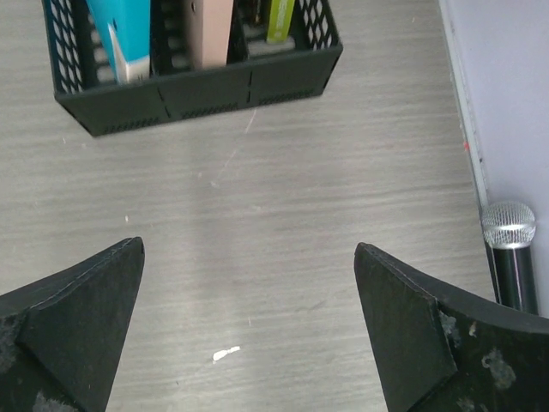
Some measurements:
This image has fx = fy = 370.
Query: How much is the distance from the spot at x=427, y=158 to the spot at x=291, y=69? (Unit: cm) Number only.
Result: 19
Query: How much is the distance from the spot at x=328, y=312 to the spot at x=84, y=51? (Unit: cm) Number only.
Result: 38
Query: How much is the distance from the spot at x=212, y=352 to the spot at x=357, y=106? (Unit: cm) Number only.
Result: 30
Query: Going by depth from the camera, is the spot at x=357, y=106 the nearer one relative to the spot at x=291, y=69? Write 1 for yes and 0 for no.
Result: 0
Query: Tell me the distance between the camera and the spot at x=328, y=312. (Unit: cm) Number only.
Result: 37
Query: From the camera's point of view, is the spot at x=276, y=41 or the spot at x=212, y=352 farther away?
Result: spot at x=276, y=41
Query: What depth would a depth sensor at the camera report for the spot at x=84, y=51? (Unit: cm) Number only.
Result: 39
